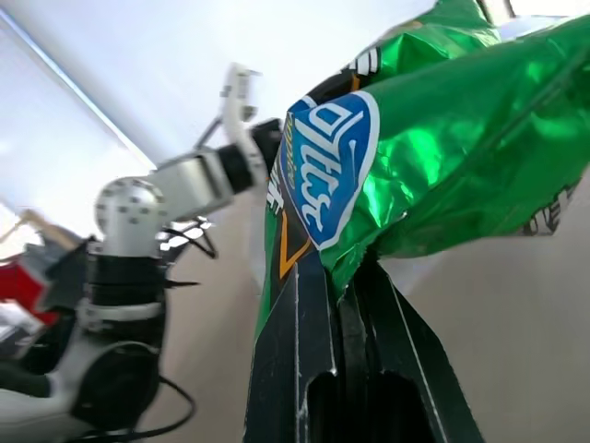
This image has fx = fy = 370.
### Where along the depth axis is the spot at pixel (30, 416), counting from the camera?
28.1 cm

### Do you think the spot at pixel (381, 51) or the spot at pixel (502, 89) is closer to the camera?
the spot at pixel (502, 89)

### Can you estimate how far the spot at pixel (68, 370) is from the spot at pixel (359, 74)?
32.2 cm

